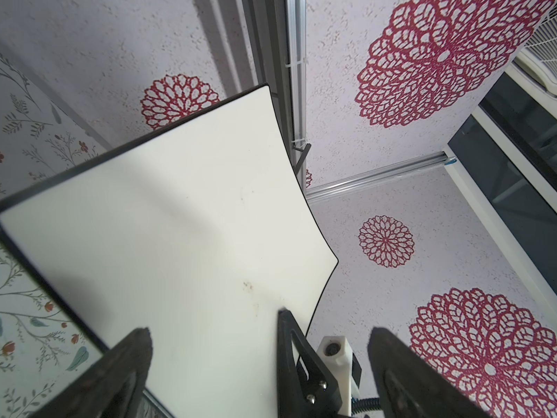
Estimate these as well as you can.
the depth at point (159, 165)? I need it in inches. 5.1 in
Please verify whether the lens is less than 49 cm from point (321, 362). yep
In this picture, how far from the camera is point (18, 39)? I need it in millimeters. 311 mm
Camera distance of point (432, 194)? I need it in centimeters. 87.0 cm
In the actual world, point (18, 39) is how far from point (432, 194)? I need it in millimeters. 1092 mm
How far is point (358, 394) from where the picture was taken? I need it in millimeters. 259 mm
